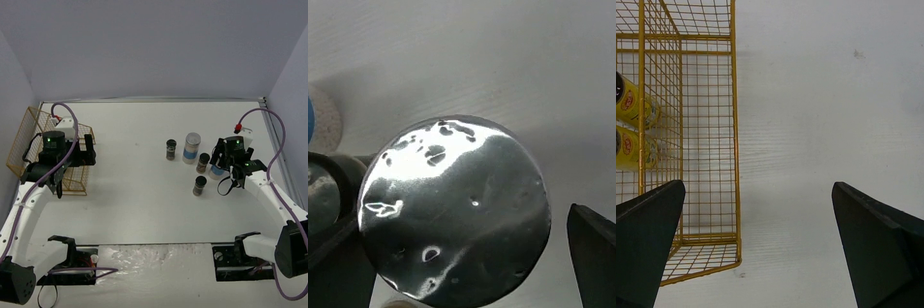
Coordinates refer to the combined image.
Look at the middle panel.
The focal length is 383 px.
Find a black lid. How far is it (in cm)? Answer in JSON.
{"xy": [308, 195], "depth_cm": 16.1}
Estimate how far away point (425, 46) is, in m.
0.260
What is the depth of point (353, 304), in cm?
11.6
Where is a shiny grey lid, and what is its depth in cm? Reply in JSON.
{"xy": [454, 209], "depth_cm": 10.9}
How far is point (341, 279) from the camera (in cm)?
10.7
